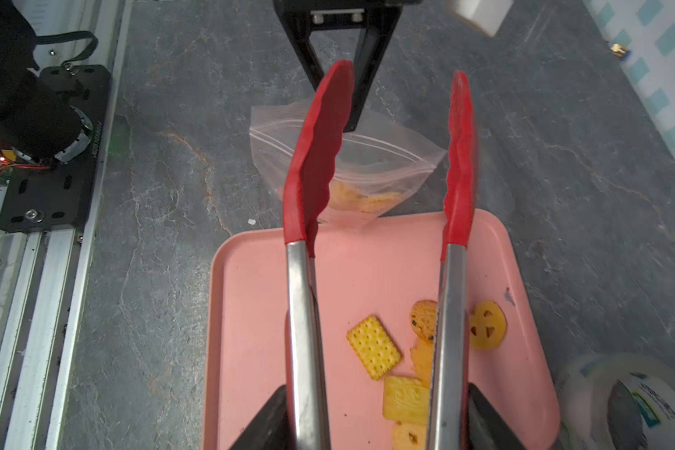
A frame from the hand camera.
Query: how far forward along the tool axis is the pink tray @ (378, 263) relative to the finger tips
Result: 8.0 in
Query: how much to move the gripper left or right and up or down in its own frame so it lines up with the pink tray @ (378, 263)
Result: left: 0.1 in, down: 2.8 in
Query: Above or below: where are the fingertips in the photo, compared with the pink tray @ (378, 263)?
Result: below
